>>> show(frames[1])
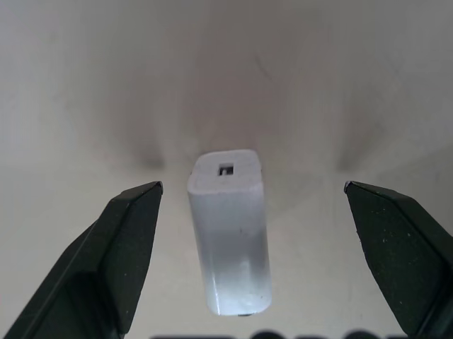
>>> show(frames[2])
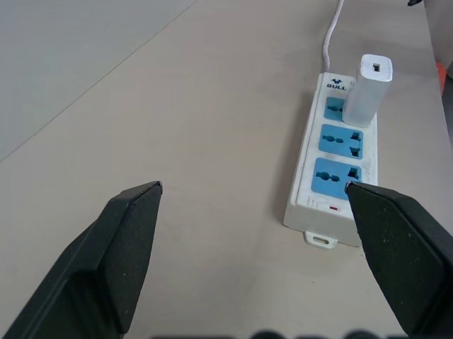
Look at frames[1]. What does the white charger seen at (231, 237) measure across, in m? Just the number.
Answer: 0.025
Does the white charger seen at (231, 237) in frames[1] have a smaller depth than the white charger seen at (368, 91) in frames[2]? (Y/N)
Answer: Y
